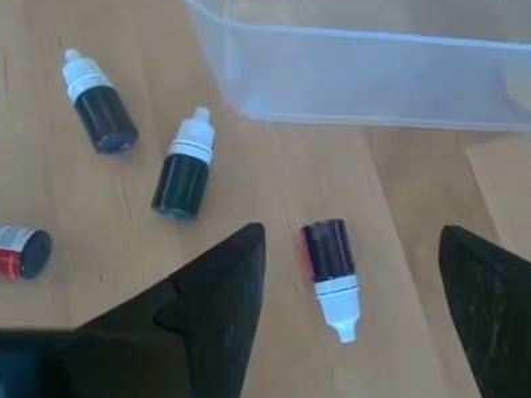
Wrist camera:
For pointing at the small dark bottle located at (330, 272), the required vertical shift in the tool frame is down.
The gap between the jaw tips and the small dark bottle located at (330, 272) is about 2.8 in.
